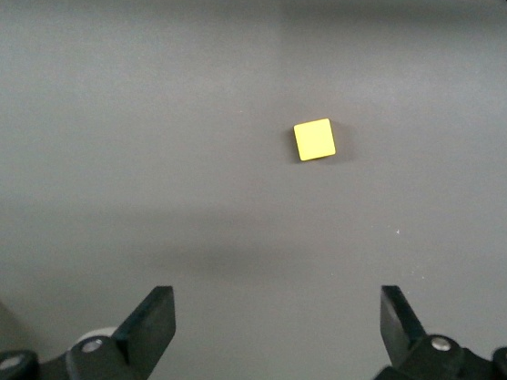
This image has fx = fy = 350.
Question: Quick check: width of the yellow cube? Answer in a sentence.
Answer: Width-wise, the yellow cube comes in at 4.8 centimeters.

